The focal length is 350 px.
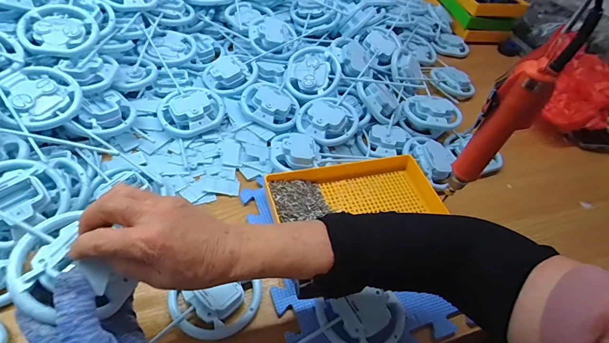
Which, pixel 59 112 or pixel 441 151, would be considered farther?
pixel 441 151

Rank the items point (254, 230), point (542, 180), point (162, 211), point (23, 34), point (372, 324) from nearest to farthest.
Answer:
point (162, 211)
point (254, 230)
point (372, 324)
point (23, 34)
point (542, 180)

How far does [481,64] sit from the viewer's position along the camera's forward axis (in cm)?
99.9

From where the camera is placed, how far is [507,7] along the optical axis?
1085 mm

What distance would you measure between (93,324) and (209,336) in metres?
0.153

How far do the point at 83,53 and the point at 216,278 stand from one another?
0.471m

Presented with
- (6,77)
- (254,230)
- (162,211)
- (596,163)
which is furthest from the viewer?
(596,163)

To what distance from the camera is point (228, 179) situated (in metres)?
0.539

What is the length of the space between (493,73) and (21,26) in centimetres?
106.5

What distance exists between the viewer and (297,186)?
520 millimetres

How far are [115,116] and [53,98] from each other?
8.0 centimetres

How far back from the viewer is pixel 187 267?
0.921 ft

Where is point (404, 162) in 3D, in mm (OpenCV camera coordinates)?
(167, -15, 587)

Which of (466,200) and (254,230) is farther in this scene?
(466,200)

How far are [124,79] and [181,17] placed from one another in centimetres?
21.0

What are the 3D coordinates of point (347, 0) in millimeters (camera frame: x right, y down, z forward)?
(109, -429, 883)

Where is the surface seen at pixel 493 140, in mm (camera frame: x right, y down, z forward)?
(228, -37, 424)

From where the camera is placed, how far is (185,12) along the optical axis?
75.0 centimetres

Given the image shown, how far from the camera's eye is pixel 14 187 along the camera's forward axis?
0.398 meters

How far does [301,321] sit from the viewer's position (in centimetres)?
41.8

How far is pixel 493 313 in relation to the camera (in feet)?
1.068

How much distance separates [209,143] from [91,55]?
0.738 feet

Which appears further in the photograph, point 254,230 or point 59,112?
point 59,112
